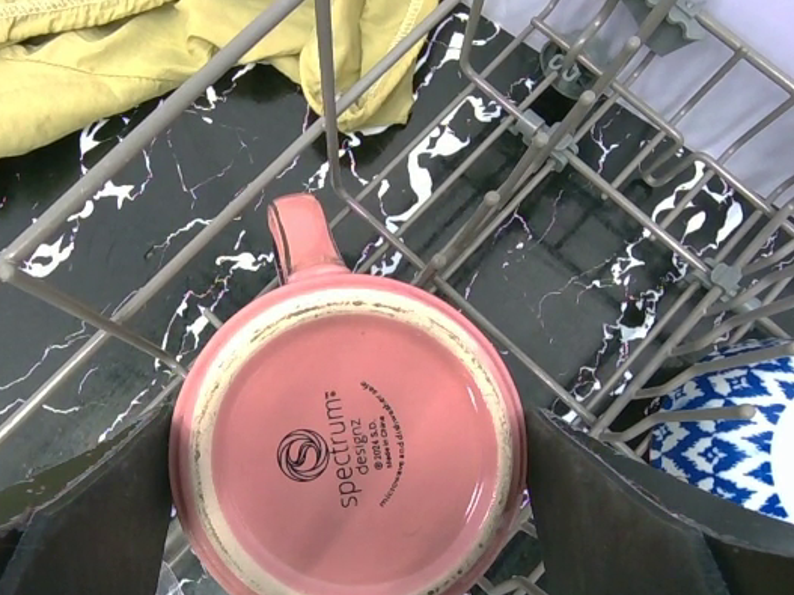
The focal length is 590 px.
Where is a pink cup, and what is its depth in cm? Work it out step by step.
Location: (348, 428)
Endpoints: (196, 361), (514, 517)
Span in the image = √((514 − 196)² + (517 − 361)²) = 354 px
Actual span ≈ 8.1 cm
Distance = focal length × actual span ÷ span in the image = 590 × 8.1 ÷ 354 = 13.5 cm
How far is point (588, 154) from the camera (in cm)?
32.2
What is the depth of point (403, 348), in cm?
14.0
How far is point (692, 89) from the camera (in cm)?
27.4
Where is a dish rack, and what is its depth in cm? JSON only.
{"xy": [734, 292], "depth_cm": 25.9}
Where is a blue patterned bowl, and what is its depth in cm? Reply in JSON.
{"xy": [767, 464], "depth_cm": 20.8}
